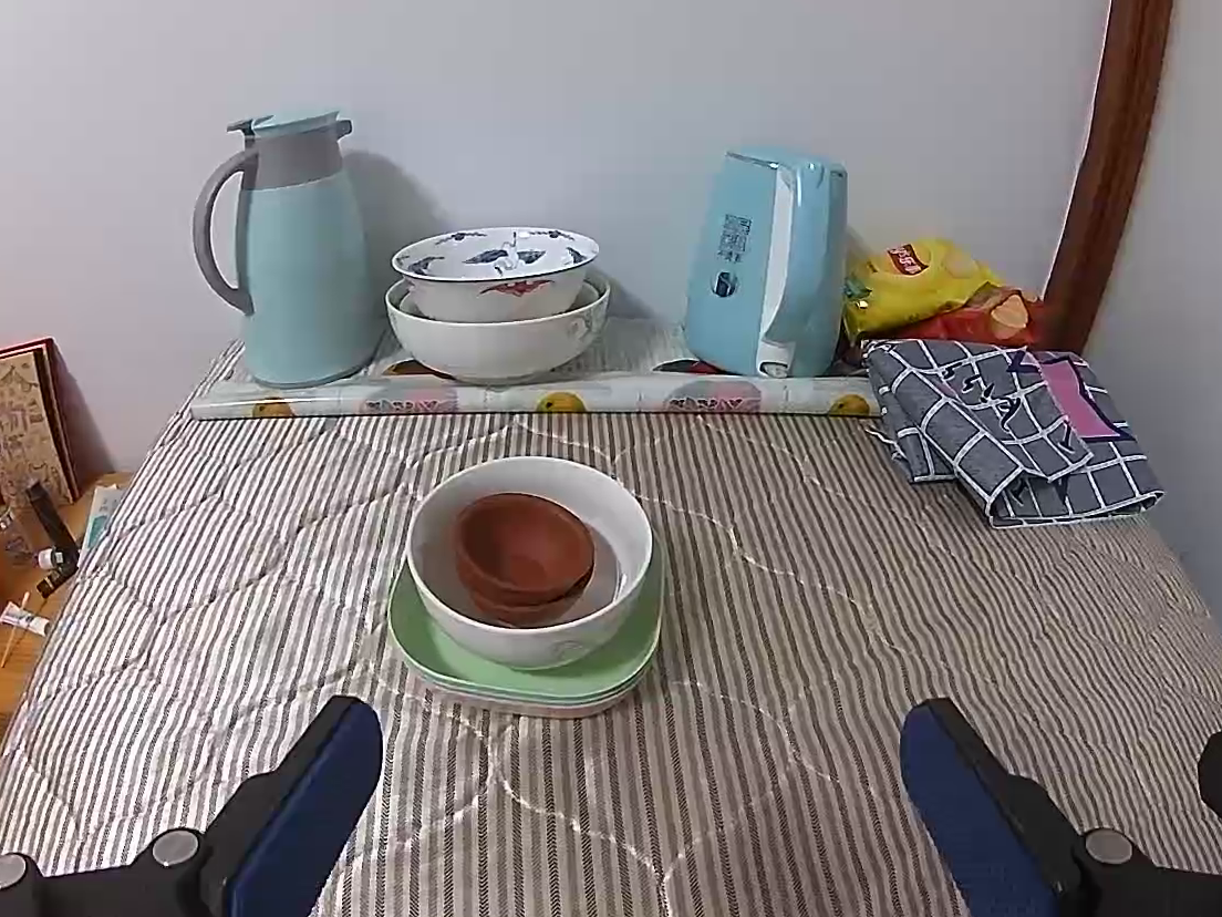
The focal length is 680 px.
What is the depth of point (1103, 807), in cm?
30.4
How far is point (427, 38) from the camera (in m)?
0.491
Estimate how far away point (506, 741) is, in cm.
32.4
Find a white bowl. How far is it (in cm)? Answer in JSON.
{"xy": [546, 645], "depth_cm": 29.7}
